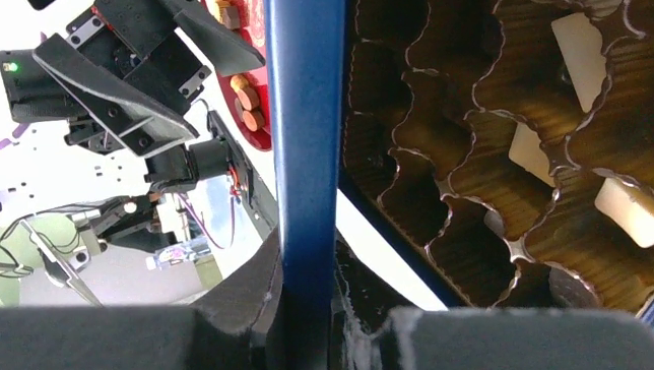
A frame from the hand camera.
how much farther the point at <622, 256> is than the point at <328, 118> (centimeters) = 13
the point at <91, 255> camera range (centimeters) = 115
range to the point at <580, 265> (centimeters) = 20
depth at the point at <137, 224> (centimeters) = 166
the point at <458, 14> vs the point at <60, 214> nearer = point at <458, 14>
measured distance the point at <328, 118> to the point at <137, 224> (centimeters) = 175
